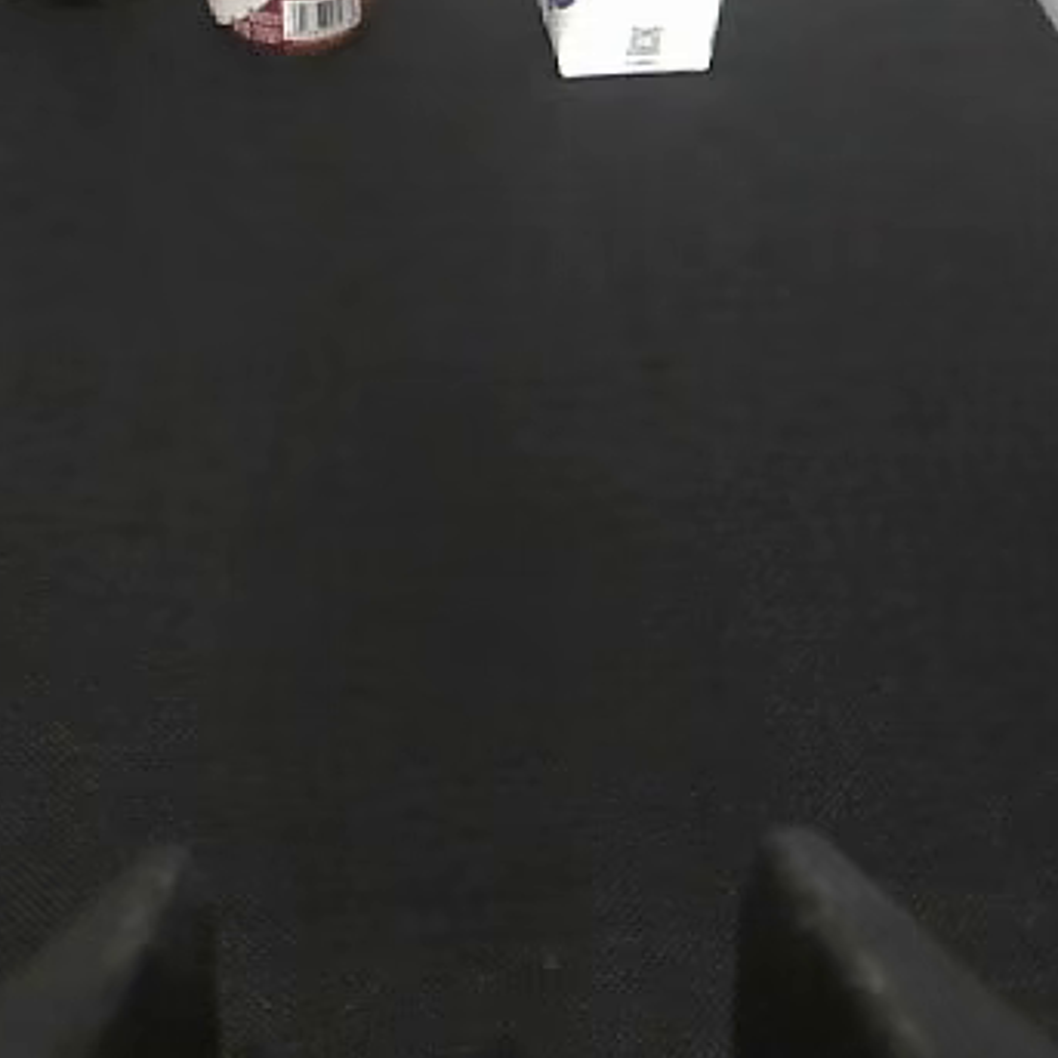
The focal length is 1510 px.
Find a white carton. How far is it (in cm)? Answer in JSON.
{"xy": [636, 10], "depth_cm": 47.4}
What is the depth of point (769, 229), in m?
0.440
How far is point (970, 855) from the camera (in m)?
0.318
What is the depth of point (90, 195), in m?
0.434
